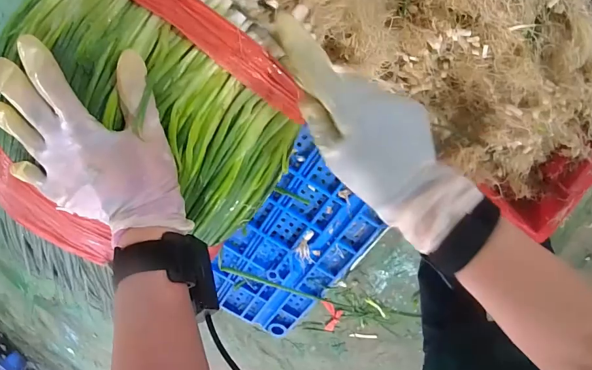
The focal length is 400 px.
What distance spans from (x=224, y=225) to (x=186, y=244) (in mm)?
89

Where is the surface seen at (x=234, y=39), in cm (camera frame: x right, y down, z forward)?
(-4.7, -10.9, 28.7)

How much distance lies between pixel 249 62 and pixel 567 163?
1.392 feet

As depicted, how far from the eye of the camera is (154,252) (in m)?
0.261

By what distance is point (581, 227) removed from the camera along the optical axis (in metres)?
0.776

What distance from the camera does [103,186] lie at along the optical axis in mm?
263

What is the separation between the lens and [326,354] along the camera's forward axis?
1.078m

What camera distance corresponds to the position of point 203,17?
27.5 centimetres

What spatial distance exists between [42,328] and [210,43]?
5.364 feet

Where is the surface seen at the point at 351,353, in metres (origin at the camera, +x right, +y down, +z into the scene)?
(0.154, 0.479, 1.064)

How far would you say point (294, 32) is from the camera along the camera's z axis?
282mm

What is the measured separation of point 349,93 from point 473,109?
0.846ft

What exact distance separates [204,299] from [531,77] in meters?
0.406

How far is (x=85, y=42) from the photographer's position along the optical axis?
25.1 centimetres

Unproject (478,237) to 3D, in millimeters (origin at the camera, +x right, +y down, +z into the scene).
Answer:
(123, 36, 252)

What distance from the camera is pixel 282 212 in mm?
548

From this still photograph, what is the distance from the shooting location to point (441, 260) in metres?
0.278

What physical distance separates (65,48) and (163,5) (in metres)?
0.080
